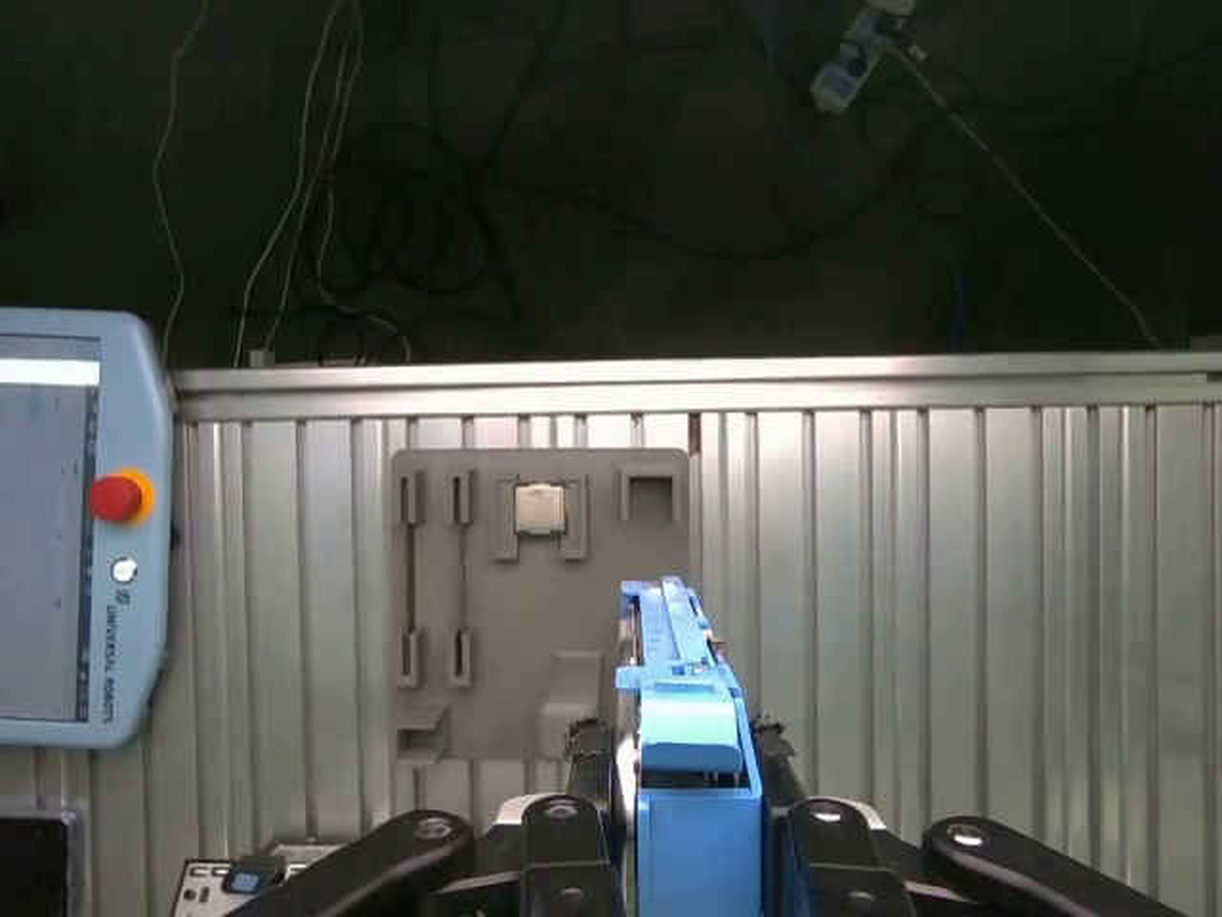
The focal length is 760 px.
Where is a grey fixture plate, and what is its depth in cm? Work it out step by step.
Pixel: (539, 595)
Opposite edges: (536, 449), (536, 767)
Apparent span = 767 - 449 = 318 px
Real span ≈ 22.4 cm
Depth = focal length × real span / apparent span = 760 × 22.4 / 318 = 53.5 cm
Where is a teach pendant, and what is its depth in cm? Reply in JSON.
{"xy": [58, 535], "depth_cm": 50.4}
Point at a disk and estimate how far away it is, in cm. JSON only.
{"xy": [674, 673], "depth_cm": 15.9}
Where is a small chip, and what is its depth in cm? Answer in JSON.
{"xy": [539, 507], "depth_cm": 51.2}
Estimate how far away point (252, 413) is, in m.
0.534
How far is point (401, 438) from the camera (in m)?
0.534
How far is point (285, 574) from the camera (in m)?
0.535
